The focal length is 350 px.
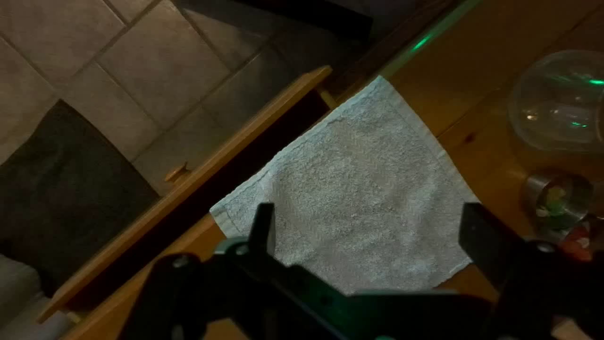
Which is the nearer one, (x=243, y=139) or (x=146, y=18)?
(x=243, y=139)

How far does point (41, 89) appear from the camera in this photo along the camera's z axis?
3.913 ft

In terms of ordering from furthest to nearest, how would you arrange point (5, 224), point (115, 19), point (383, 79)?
point (5, 224), point (115, 19), point (383, 79)

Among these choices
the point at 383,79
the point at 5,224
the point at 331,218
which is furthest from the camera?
the point at 5,224

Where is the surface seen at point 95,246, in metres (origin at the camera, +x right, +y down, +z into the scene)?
(-0.785, 0.278, 1.298)

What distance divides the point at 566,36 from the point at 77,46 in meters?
1.351

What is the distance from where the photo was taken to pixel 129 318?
0.279 feet

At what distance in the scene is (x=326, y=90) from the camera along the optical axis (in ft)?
1.543

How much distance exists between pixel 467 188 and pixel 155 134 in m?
1.133

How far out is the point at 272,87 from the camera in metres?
1.229

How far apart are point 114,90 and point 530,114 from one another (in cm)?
125.9

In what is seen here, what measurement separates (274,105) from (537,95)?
0.303 m

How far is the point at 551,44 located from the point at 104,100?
50.88 inches

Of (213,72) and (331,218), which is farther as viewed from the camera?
(213,72)

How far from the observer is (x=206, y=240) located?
367 millimetres

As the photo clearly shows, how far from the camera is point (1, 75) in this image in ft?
3.847

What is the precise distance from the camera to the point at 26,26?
45.01 inches

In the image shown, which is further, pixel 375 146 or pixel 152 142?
pixel 152 142

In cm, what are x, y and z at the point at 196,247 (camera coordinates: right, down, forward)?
(-11.5, 8.0, 36.8)

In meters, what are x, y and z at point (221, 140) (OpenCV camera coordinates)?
(-0.301, -0.115, 1.257)

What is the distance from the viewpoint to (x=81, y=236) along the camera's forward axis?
1288 mm

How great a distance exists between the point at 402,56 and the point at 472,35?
0.070m

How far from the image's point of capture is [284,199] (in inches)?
14.09
